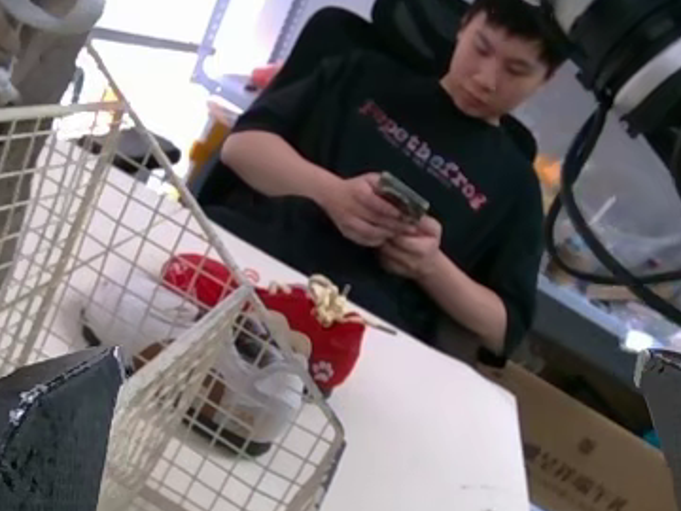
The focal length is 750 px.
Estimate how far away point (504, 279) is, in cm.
118.9
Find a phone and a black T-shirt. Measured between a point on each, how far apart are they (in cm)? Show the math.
Phone: pixel (413, 207), depth ≈ 91.1 cm
Black T-shirt: pixel (362, 116), depth ≈ 117.7 cm
Difference in the image plane ≈ 18.9 cm
Depth difference = 117.7 − 91.1 = 26.6 cm
Distance = √(difference in the image plane² + depth difference²) = √(18.9² + 26.6²) = 32.6 cm
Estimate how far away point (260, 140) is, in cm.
115.1
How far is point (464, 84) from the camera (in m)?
1.08
